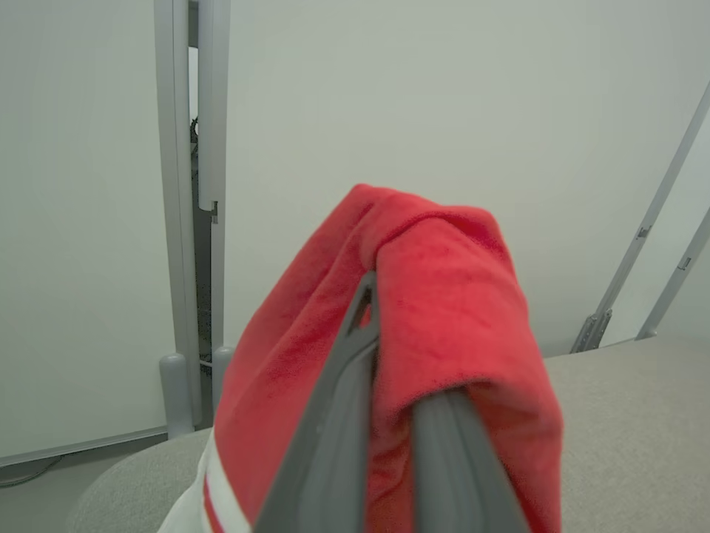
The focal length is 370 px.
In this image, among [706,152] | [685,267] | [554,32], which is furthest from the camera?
[685,267]

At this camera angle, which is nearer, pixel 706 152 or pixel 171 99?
pixel 171 99

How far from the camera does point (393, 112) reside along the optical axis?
1.717 feet

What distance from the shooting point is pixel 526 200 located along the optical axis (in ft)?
2.29

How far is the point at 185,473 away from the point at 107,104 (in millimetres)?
396

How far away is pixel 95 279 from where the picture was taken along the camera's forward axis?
1.672ft

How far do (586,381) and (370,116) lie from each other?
503 millimetres

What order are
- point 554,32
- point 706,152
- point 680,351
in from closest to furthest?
point 554,32 < point 680,351 < point 706,152

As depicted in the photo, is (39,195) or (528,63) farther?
(528,63)

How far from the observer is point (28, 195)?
438mm

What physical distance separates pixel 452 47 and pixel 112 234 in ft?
1.73

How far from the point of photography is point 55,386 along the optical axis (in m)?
0.56

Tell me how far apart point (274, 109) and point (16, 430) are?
0.62 m

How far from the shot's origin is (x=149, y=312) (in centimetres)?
56.0

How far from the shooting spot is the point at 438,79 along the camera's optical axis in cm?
51.8

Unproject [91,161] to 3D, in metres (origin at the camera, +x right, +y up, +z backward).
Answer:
(-0.306, 0.122, -0.444)

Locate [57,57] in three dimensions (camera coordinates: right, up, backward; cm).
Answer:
(-30.8, 21.6, -38.7)

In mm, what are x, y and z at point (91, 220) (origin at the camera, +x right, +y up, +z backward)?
(-326, 57, -475)

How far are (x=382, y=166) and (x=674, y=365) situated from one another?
62.4 cm

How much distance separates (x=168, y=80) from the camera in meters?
0.43

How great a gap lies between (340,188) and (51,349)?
46.6 centimetres

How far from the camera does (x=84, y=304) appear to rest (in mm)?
522

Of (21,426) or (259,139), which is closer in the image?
(259,139)
